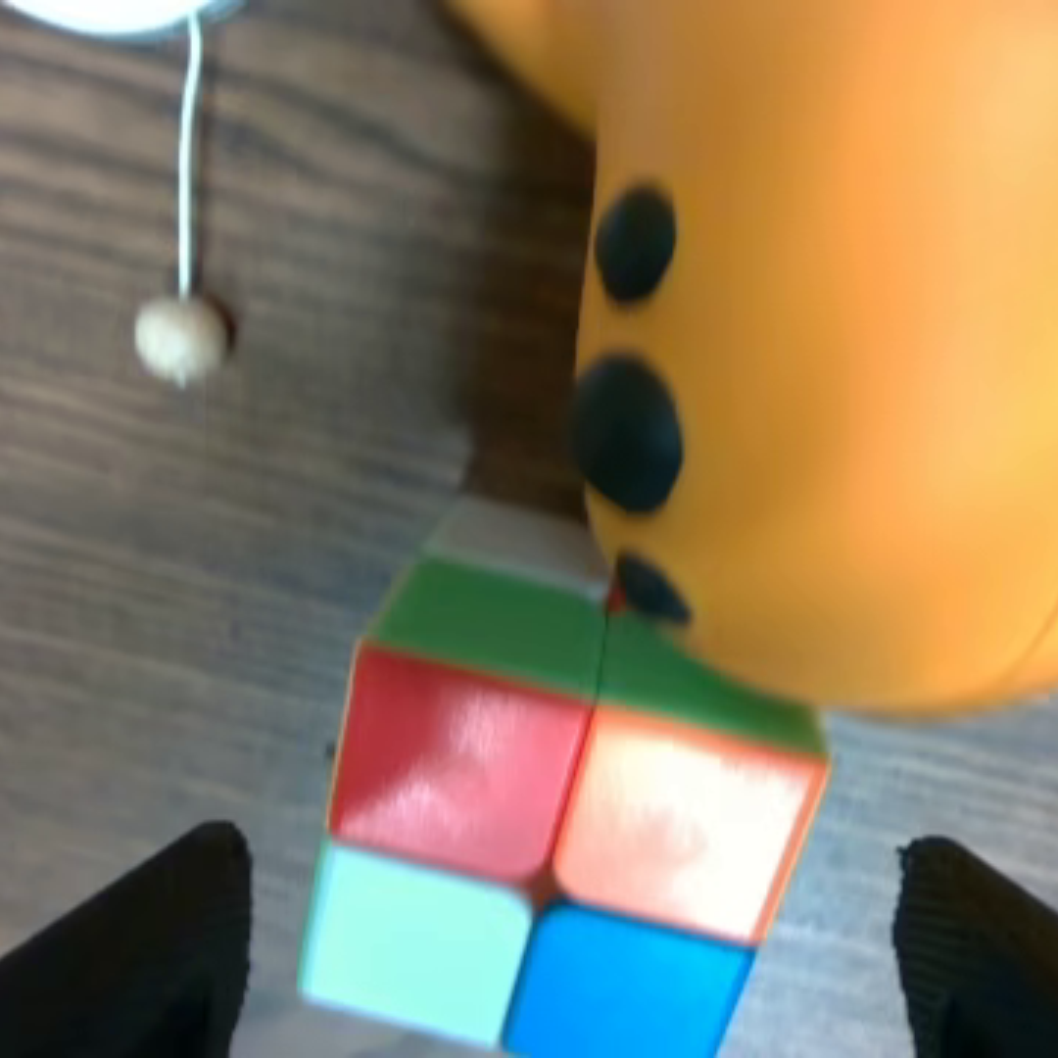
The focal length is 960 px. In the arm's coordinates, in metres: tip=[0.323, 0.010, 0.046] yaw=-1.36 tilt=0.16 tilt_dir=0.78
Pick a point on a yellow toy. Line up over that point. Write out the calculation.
Yellow toy: at (936, 348)
Where the gripper would land: (574, 865)
Offset right in the picture ≈ 0.026 m
Offset up in the picture ≈ 0.054 m
Picture right, in the arm's axes = (cos(yaw), sin(yaw)) = (cos(-1.36), sin(-1.36)) = (0.209, -0.978)
Picture up, in the arm's axes = (-sin(yaw), cos(yaw)) = (0.978, 0.209)
Move = offset right × picture right + offset up × picture up = 0.026 × (0.209, -0.978) + 0.054 × (0.978, 0.209) = (0.058, -0.014) m
New position = tip + move = (0.323, 0.010) + (0.058, -0.014) = (0.381, -0.004) m
Length of the move = √(0.058² + (-0.014)²) = 0.060 m
Already lined up (within 0.02 m)? 0.060 ≥ 0.02, so no
